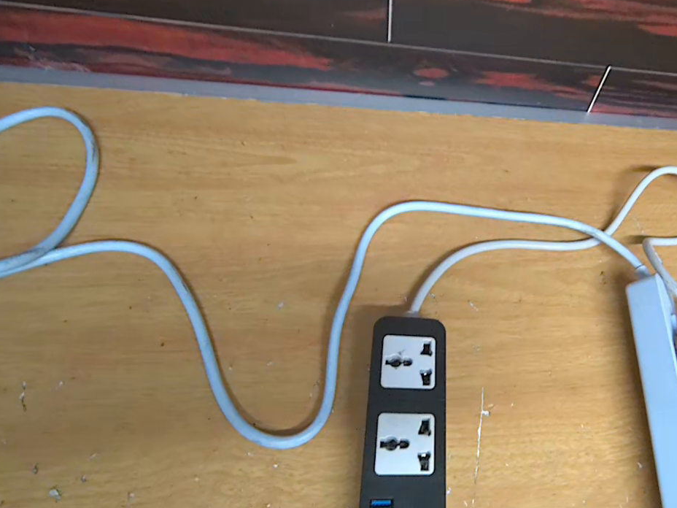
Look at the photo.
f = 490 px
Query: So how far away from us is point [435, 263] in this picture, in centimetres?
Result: I'd say 38.6 centimetres.
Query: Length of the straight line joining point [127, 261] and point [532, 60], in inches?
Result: Estimated: 14.8 inches.
